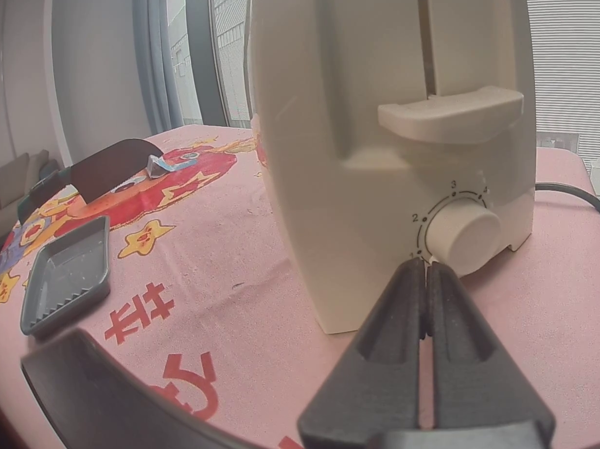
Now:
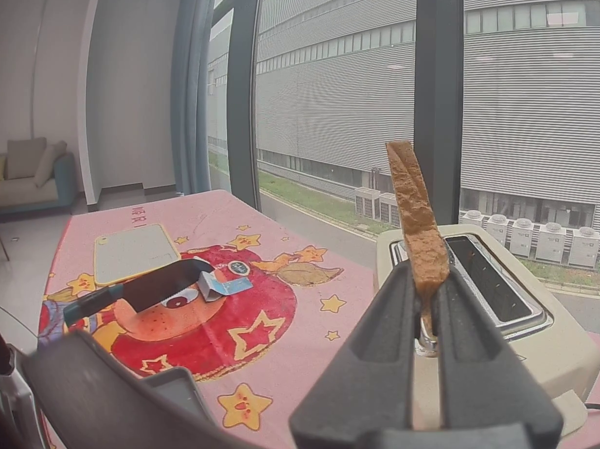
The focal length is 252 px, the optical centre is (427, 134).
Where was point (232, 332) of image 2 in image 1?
[165, 190]
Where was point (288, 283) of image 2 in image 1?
[233, 153]
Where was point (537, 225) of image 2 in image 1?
hidden
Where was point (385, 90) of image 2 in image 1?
hidden
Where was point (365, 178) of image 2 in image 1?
hidden
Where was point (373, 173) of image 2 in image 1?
hidden
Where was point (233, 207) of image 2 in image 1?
[197, 130]
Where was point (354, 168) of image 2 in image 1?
hidden
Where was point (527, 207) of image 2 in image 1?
hidden
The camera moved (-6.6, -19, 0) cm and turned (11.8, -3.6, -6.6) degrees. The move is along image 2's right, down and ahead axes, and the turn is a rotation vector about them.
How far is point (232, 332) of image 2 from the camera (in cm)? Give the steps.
Match in image 1: (165, 190)
Lens distortion: too large to triangulate
Depth ≈ 23.4 cm
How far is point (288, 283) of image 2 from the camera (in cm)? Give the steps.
Match in image 1: (233, 153)
Lens distortion: too large to triangulate
Depth ≈ 37.0 cm
